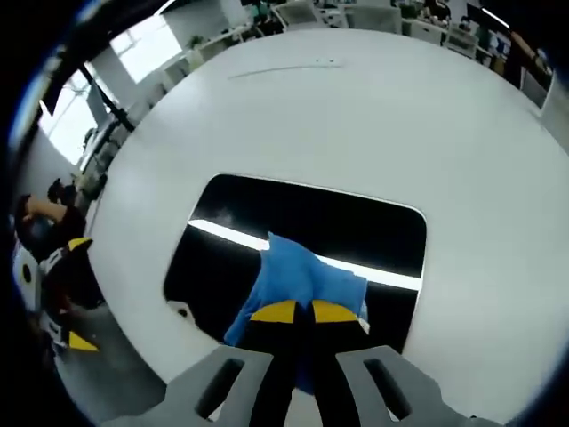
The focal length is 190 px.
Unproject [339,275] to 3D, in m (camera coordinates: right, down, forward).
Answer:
(0.028, 0.037, 0.114)

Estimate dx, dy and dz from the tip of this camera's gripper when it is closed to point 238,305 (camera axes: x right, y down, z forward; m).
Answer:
(-0.058, 0.017, 0.010)

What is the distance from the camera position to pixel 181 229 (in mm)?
190

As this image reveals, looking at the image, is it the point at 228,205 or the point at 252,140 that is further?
the point at 252,140

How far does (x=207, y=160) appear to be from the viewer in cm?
22.9

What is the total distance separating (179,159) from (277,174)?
7.40 inches

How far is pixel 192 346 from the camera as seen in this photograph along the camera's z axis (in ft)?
0.433

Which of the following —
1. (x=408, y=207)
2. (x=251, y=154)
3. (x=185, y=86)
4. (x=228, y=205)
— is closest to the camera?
(x=408, y=207)

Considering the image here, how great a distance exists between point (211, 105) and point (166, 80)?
4.624 m

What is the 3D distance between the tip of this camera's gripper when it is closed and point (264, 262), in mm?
41

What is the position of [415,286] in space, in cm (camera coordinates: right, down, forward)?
(9.1, 5.1, 11.4)

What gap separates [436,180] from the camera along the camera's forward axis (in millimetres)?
149

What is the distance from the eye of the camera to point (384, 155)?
0.172 metres

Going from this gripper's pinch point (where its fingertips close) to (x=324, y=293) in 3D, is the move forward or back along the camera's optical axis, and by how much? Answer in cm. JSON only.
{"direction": "back", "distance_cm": 1.8}

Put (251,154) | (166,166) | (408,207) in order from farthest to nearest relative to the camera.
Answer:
(166,166) > (251,154) > (408,207)

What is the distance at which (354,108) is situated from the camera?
0.213 meters

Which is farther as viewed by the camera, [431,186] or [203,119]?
[203,119]

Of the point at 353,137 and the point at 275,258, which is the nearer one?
the point at 275,258

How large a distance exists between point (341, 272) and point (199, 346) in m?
0.151

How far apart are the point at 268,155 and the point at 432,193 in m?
0.179

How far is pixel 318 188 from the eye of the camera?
16.6 centimetres

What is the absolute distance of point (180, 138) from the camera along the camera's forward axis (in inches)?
11.15

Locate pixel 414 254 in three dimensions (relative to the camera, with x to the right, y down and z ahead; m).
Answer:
(0.093, 0.029, 0.123)

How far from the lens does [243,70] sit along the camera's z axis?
0.378 meters

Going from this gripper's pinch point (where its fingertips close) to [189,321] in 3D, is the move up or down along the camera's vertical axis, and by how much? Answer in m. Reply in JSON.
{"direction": "down", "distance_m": 0.044}

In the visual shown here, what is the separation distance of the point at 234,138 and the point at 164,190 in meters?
0.132

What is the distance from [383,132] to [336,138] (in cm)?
5.9
